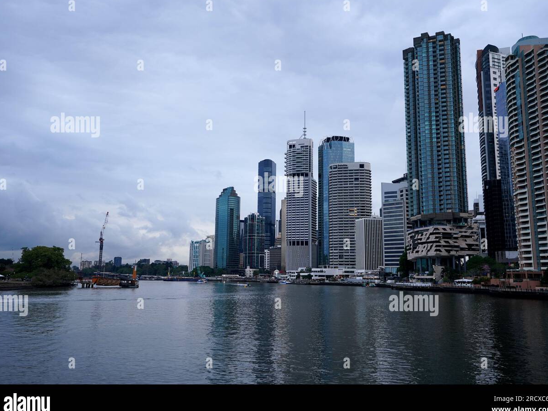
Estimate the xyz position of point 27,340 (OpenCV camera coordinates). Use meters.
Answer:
(-32.41, 17.73, 54.24)

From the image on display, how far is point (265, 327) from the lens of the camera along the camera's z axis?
223ft

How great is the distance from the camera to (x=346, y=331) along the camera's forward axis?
62.7 metres

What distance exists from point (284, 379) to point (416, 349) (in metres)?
20.3

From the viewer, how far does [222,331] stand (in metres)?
63.7

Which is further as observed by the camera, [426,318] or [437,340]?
[426,318]

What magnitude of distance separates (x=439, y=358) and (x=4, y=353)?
157 feet

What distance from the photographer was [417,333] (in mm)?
60686

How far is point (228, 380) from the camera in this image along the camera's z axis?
3545 cm

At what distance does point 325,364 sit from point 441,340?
21687mm

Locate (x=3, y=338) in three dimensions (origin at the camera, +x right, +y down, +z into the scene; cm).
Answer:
(-3630, 1787, 5544)

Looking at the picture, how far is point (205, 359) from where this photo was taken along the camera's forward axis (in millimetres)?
43642

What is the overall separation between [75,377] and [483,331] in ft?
180

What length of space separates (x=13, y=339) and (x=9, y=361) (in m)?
14.2

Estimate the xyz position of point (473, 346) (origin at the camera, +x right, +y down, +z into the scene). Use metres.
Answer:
(24.58, 17.39, 50.31)

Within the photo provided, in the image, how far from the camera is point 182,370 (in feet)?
129

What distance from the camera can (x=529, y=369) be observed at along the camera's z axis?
127 feet

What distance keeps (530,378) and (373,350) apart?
658 inches

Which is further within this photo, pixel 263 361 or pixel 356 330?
pixel 356 330
